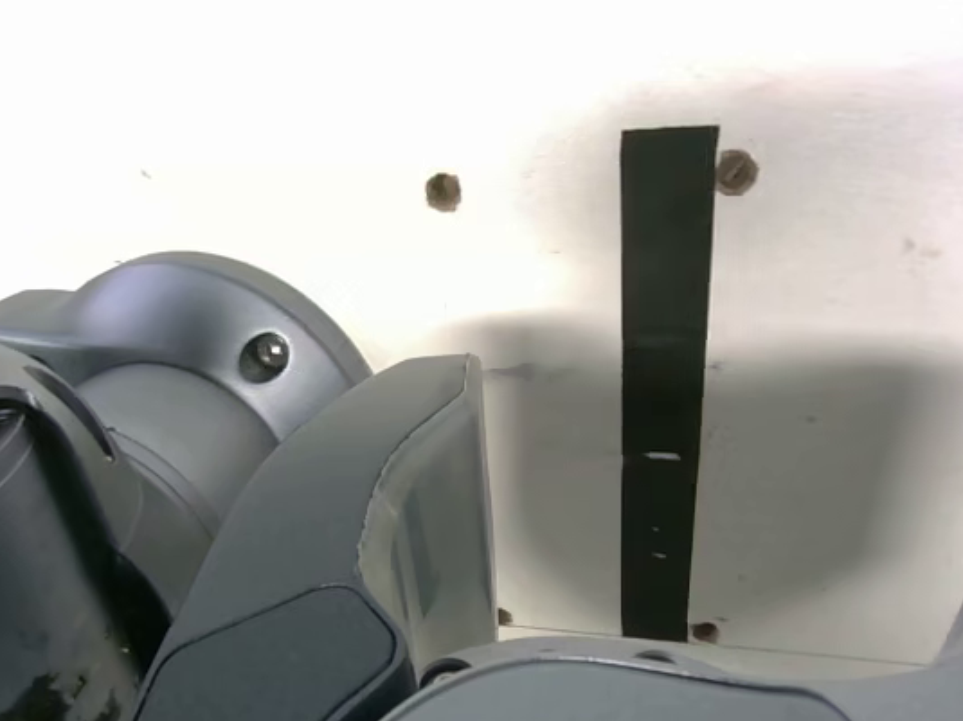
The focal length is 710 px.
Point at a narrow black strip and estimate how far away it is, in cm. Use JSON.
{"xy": [666, 164], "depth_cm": 15.1}
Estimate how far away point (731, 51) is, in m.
0.14
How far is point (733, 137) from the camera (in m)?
0.14
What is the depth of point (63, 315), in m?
0.18
